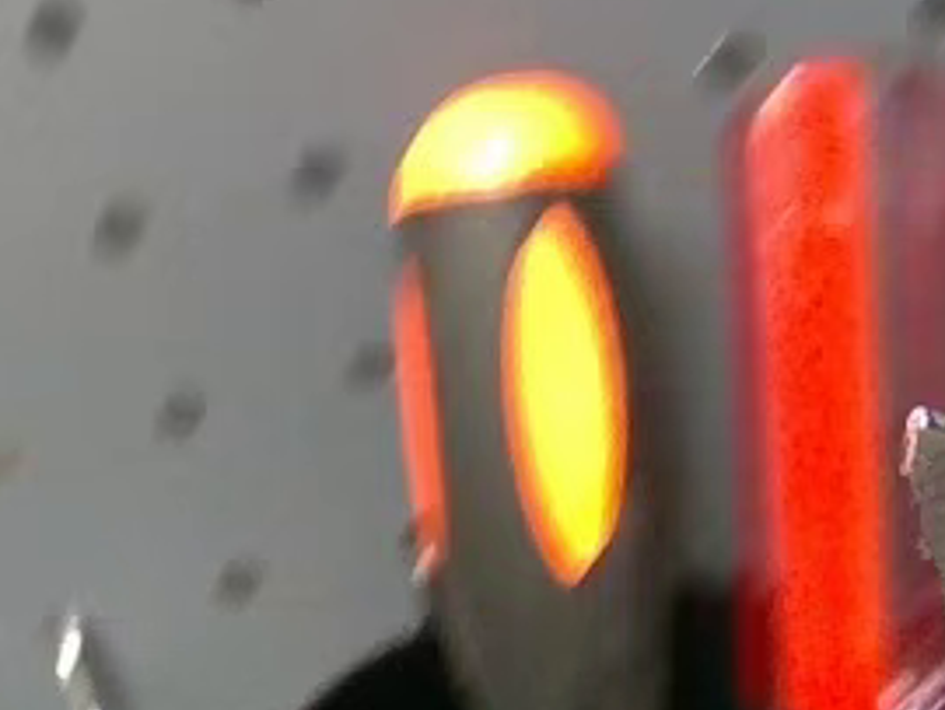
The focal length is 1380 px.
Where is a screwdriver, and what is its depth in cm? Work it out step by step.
Location: (523, 456)
Opposite edges: (417, 550), (653, 526)
Apparent size = sqrt((653 - 417)^2 + (550 - 526)^2) = 237 px
True size ≈ 2.6 cm
Distance from the camera = focal length * true size / apparent size = 1380 * 2.6 / 237 = 15.1 cm
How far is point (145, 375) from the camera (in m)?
0.193
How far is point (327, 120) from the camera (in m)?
0.181
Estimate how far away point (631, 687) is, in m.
0.148
